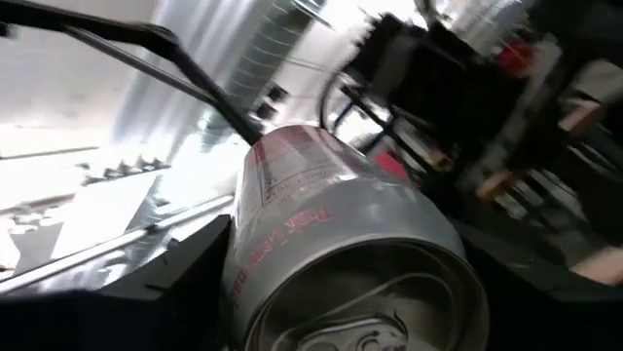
Query: Using depth, how far is the spot at pixel column 62, row 234 from the spot at pixel column 381, row 322?
Result: 1.271 metres
Query: Nearer to camera: the spot at pixel column 62, row 234, or the spot at pixel column 381, row 322?
Result: the spot at pixel column 381, row 322
Query: Give me the range from the camera to the spot at pixel column 385, row 276.
Result: 0.072 metres
Query: Quick check: how far is the spot at pixel column 385, row 276 from the spot at pixel column 348, row 313?
Result: 0.012 metres
Query: Is it the case that the spot at pixel column 348, row 313 is closer to the camera than the spot at pixel column 69, row 103? (yes/no)
Result: yes
Query: Depth of the spot at pixel column 166, row 96 from the viewer?
Result: 0.907 metres
Query: Compute the norm of the vector from the spot at pixel column 18, row 59 to the spot at pixel column 69, row 103.
Result: 0.164 metres
Query: How far does the spot at pixel column 18, row 59 lie from the point of view of this shot?
Result: 0.746 metres
